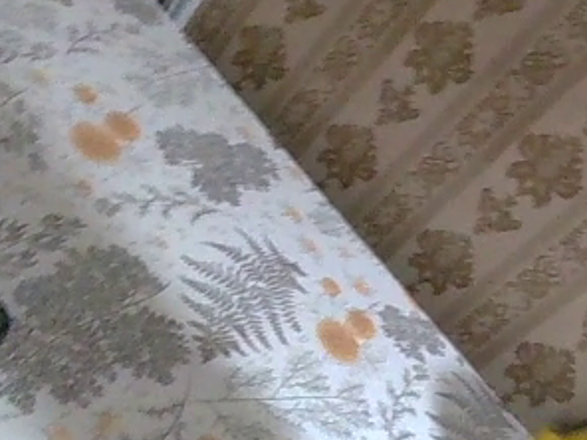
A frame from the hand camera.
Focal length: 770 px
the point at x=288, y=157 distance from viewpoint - 747mm
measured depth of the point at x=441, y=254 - 752mm
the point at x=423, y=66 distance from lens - 722mm
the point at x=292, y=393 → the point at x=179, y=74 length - 336mm
